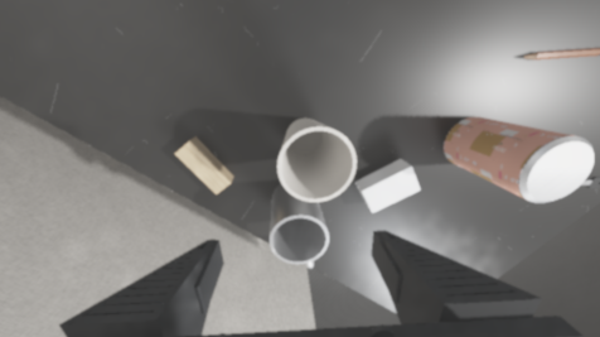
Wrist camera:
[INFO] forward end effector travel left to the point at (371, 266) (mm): 241
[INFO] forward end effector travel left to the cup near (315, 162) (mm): 198
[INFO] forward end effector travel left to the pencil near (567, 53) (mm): 233
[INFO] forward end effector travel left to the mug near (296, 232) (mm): 193
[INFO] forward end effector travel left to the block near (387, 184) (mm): 206
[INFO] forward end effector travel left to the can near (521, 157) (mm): 129
